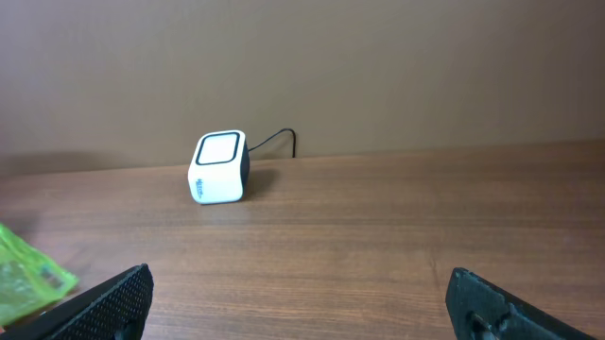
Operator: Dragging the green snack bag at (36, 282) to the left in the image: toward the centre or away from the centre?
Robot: away from the centre
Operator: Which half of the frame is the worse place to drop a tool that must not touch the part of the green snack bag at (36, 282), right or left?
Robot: left
